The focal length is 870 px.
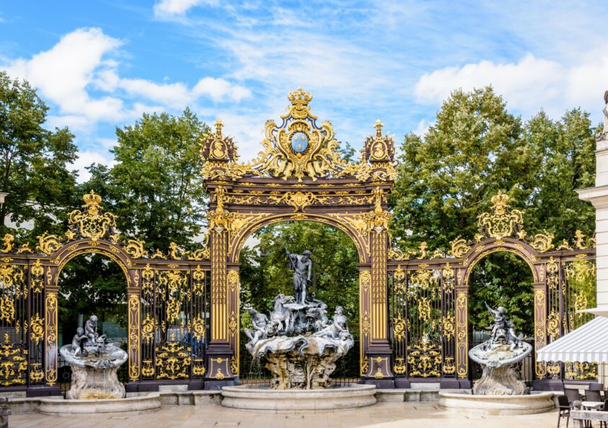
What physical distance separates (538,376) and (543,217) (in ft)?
34.3

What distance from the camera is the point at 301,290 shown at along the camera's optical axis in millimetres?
21861

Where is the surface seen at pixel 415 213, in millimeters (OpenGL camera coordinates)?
(3827, 12, -30004)

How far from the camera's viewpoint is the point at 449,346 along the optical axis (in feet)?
72.7

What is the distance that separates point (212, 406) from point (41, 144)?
1147 cm

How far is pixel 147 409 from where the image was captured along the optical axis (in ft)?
65.0

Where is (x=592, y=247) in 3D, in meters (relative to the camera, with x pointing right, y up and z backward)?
(6.86, -0.79, -20.73)

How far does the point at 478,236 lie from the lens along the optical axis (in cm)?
2205

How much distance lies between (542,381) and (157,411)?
9010 mm

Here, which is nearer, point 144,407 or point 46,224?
point 144,407

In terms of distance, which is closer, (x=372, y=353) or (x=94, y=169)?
(x=372, y=353)

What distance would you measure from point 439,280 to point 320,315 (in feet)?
11.0

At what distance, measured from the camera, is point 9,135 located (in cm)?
2727

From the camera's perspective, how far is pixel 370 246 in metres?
22.8

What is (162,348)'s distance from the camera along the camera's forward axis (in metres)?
21.8

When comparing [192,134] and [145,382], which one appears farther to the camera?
[192,134]

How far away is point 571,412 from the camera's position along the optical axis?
15.1m

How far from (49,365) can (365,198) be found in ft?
29.4

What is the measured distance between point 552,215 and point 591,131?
3769 millimetres

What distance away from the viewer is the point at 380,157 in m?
23.1

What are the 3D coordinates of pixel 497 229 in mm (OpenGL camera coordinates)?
(4860, -386, -21913)

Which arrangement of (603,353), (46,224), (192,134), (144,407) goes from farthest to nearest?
(192,134), (46,224), (144,407), (603,353)

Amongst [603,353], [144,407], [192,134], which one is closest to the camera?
[603,353]
